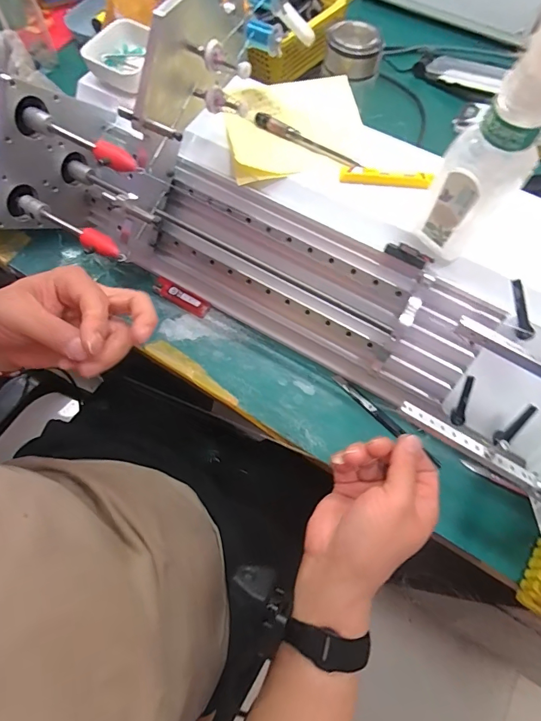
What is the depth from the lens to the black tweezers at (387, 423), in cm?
46.4
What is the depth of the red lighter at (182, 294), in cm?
52.2
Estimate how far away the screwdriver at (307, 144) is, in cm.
44.6
